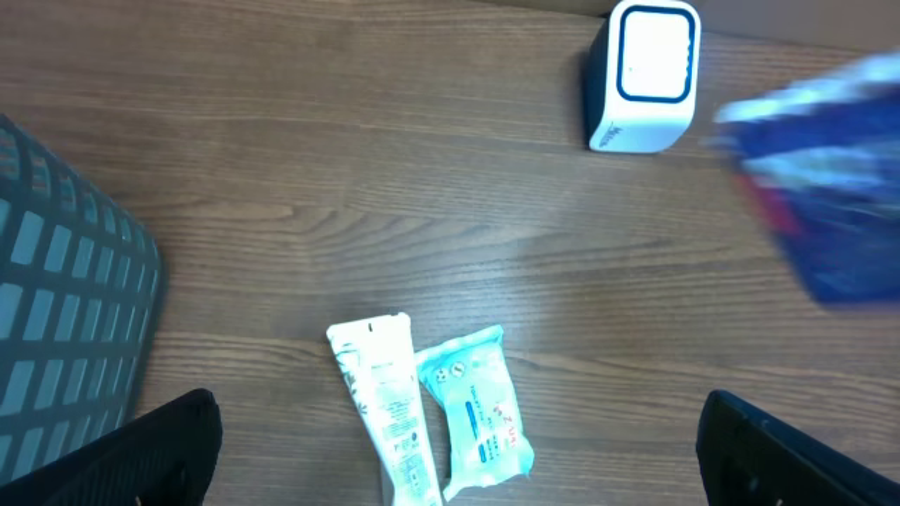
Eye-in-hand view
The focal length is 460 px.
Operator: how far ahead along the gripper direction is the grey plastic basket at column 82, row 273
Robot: Something like 163 millimetres.
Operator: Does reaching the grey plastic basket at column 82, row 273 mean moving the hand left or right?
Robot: Going by the photo, left.
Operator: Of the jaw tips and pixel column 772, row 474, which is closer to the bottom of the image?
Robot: Pixel column 772, row 474 is nearer the bottom of the image than the jaw tips.
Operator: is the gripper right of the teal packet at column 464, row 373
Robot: Nope.
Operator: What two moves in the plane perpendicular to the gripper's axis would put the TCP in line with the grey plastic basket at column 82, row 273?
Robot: It's 218 millimetres to the left and 55 millimetres down in the gripper's frame.
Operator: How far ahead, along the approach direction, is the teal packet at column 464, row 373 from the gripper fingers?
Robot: 233 millimetres more.
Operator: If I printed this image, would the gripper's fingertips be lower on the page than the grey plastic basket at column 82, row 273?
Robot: Yep.
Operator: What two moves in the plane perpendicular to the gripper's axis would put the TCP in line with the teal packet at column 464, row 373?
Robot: The in-plane displacement from the gripper axis to the teal packet at column 464, row 373 amounts to 10 millimetres to the right and 189 millimetres down.
